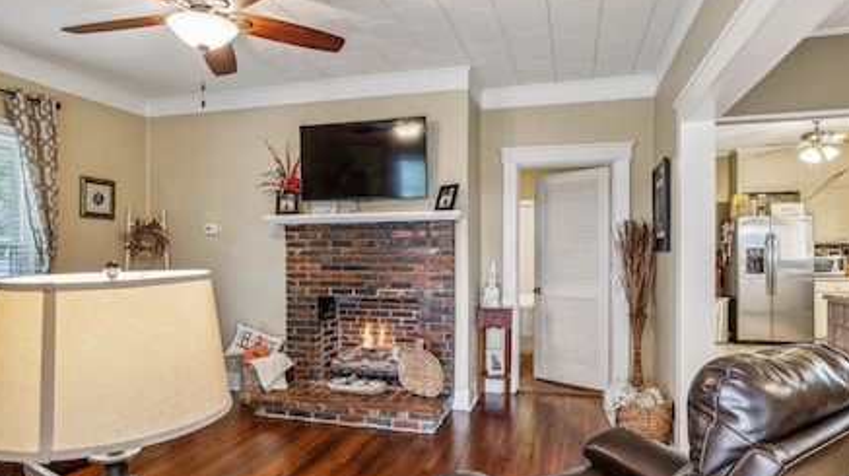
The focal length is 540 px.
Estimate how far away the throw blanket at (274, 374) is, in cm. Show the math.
Edges: (250, 362), (294, 362)
Physical span: about 33.9 cm
Span in pixels = 294 - 250 = 44 px
Depth = focal length * physical span / span in pixels = 540 * 33.9 / 44 = 416.0 cm
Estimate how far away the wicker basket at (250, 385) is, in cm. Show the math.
Edges: (250, 362), (249, 404)
Physical span: about 32.8 cm
Span in pixels = sqrt((250 - 249)^2 + (404 - 362)^2) = 42 px
Depth = focal length * physical span / span in pixels = 540 * 32.8 / 42 = 421.7 cm
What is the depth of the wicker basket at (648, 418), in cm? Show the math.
Edges: (615, 420), (673, 420)
Physical span: about 35.6 cm
Span in pixels = 673 - 615 = 58 px
Depth = focal length * physical span / span in pixels = 540 * 35.6 / 58 = 331.4 cm
